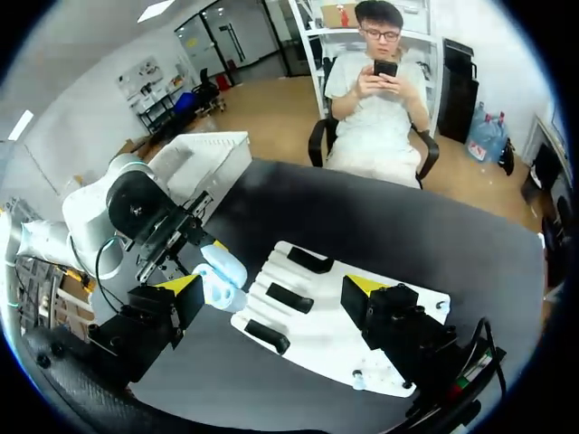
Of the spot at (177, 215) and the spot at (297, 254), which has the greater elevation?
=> spot at (177, 215)
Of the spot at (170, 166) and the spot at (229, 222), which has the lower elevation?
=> spot at (229, 222)
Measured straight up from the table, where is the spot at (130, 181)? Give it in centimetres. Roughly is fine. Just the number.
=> 22
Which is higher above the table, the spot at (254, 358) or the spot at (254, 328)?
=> spot at (254, 328)
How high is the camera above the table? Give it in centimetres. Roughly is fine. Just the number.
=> 28
